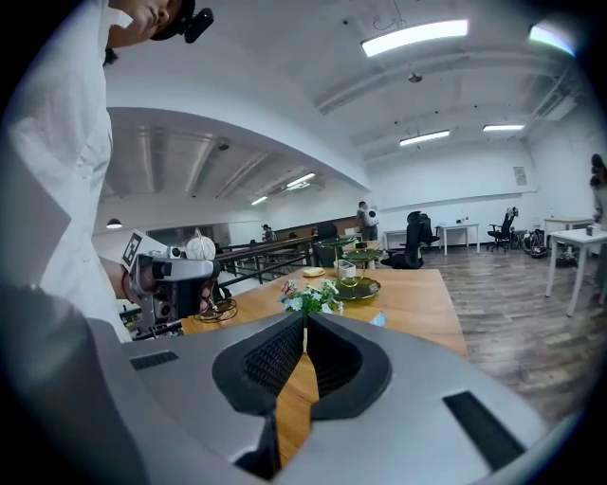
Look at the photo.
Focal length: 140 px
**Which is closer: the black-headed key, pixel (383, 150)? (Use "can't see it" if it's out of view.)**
can't see it

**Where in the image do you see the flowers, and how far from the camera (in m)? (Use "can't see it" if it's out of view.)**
(309, 296), 0.34 metres

